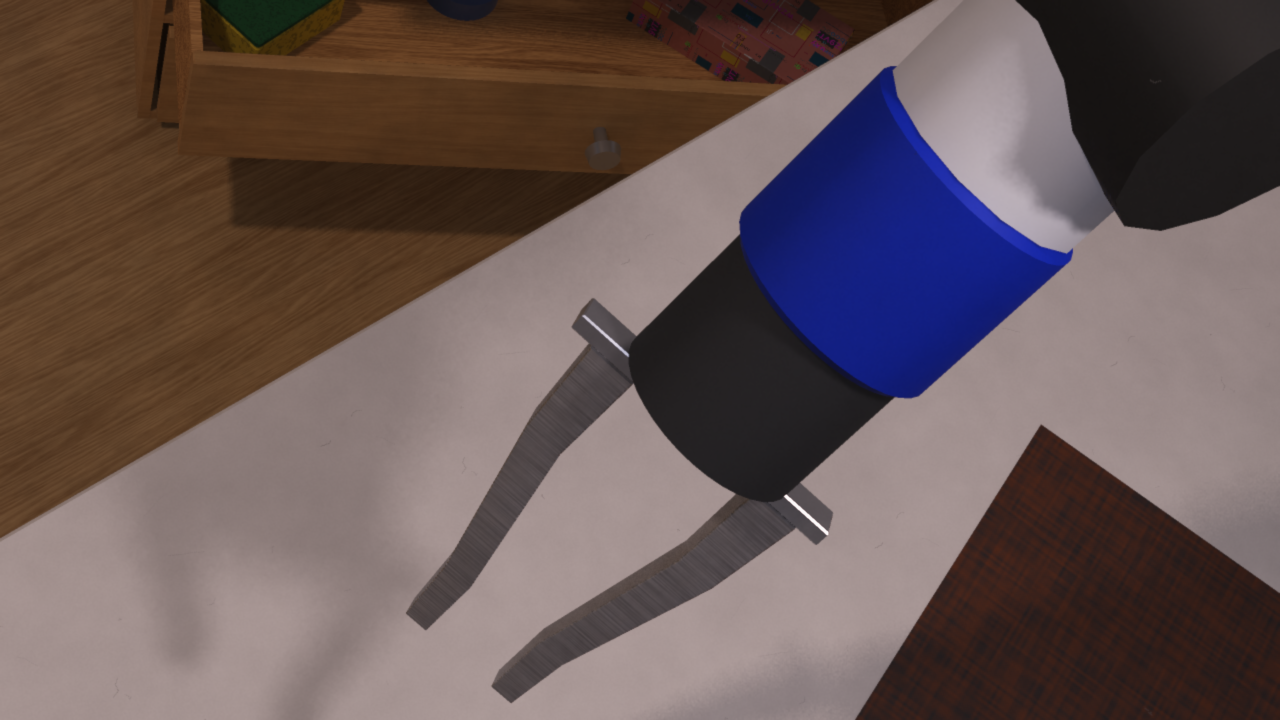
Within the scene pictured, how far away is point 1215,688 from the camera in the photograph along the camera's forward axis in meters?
0.906

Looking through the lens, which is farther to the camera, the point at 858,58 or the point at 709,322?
the point at 858,58

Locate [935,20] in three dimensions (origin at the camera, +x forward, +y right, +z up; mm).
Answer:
(1069, 149, 171)

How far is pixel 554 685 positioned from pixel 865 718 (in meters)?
0.129

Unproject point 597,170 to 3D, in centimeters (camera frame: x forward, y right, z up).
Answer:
(164.2, -3.3, 14.7)

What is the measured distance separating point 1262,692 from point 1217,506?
0.090 meters

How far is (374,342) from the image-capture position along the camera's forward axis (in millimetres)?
878

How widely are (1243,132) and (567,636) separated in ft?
0.866

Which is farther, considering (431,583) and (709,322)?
(431,583)

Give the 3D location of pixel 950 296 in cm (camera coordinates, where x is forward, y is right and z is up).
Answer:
(56.4, 8.3, 1.7)

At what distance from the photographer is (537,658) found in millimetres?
672

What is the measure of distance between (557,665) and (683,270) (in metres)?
0.307

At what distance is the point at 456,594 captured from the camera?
26.30 inches

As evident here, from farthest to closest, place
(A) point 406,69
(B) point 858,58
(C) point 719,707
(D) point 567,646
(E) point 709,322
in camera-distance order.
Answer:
(A) point 406,69 > (B) point 858,58 > (C) point 719,707 > (D) point 567,646 > (E) point 709,322

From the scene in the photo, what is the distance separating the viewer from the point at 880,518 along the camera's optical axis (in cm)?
90.4

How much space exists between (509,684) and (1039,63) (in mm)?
269

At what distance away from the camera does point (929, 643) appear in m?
0.878

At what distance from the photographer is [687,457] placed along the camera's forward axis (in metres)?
0.601

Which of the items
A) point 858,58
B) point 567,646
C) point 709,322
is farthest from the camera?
point 858,58

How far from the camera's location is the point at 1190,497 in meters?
0.957

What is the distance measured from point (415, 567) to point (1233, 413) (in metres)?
0.403

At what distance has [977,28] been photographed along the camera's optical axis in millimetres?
549
